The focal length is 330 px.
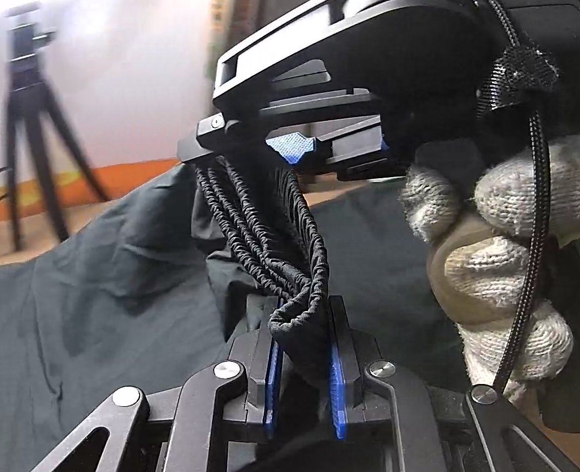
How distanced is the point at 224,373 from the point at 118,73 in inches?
16.94

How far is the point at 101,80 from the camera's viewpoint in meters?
0.357

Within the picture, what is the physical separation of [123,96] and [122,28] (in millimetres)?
95

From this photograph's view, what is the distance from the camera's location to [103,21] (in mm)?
305

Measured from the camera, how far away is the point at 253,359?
3.26 inches

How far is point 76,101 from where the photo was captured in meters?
0.361

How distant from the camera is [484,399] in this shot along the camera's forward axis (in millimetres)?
61

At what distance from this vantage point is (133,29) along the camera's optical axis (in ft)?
1.075

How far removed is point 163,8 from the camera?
1.058 ft

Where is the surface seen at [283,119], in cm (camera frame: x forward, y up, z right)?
(9.8, 3.6, -0.2)

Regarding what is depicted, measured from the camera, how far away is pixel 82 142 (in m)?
0.400

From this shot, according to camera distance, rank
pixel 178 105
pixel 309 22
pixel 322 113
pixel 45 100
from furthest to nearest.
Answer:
pixel 178 105 → pixel 45 100 → pixel 322 113 → pixel 309 22

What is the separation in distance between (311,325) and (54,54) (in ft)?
1.527

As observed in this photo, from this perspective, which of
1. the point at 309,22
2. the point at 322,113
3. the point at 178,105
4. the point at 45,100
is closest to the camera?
the point at 309,22

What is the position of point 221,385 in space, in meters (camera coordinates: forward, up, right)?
(0.073, -0.036, -0.017)

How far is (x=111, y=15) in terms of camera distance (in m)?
0.303

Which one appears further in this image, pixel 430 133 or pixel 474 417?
pixel 430 133

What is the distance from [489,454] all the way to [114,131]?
50.0 centimetres

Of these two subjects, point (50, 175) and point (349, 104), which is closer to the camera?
point (349, 104)

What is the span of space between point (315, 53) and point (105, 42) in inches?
15.84

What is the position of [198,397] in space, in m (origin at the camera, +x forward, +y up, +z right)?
(0.068, -0.037, -0.021)

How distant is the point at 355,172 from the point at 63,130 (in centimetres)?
33.2

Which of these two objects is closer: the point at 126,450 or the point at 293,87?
the point at 126,450
